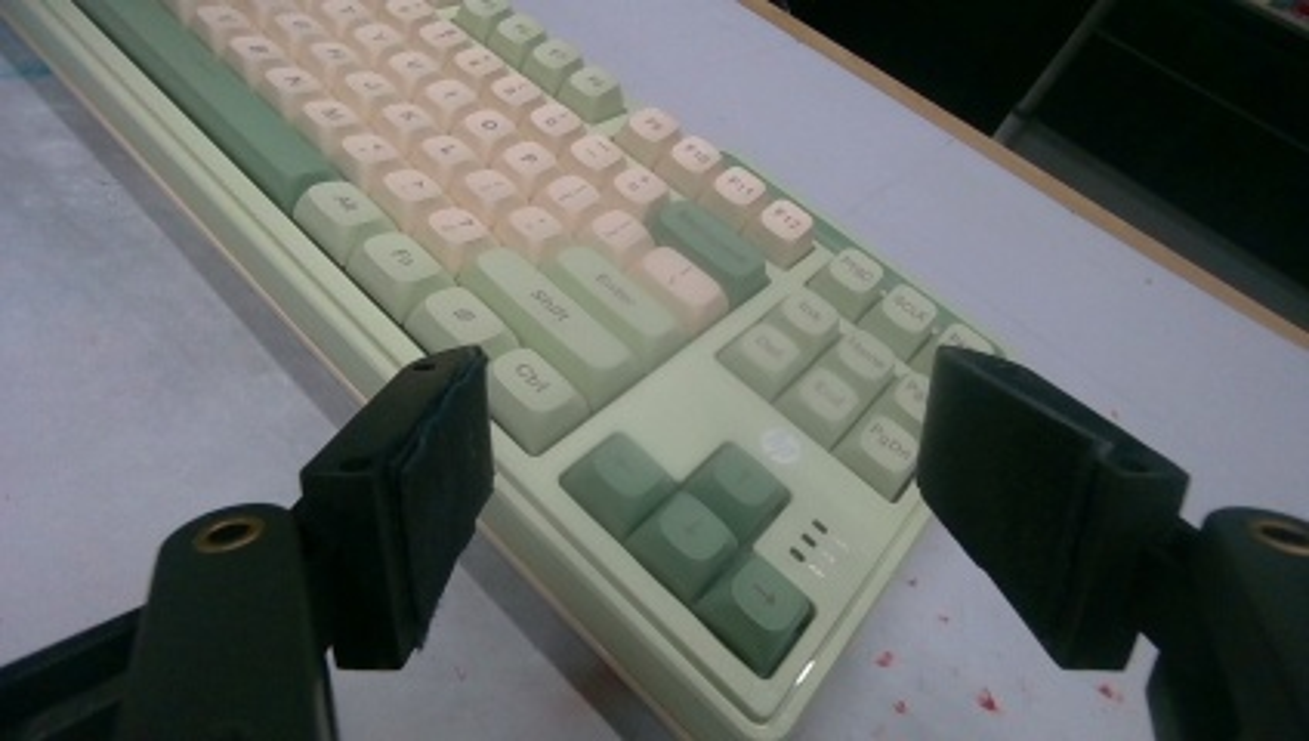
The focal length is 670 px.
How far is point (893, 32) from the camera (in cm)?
161.8
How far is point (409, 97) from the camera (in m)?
0.21
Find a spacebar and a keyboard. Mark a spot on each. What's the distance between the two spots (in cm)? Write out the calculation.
Spacebar: at (276, 155), depth ~ 17.5 cm
Keyboard: at (421, 165), depth ~ 19.3 cm
Offset across the image ~ 3.2 cm
Depth offset = 19.3 - 17.5 = 1.8 cm
Total distance = sqrt(offset across the image**2 + depth offset**2) = sqrt(3.2**2 + 1.8**2) = 3.7 cm
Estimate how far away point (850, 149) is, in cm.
35.0
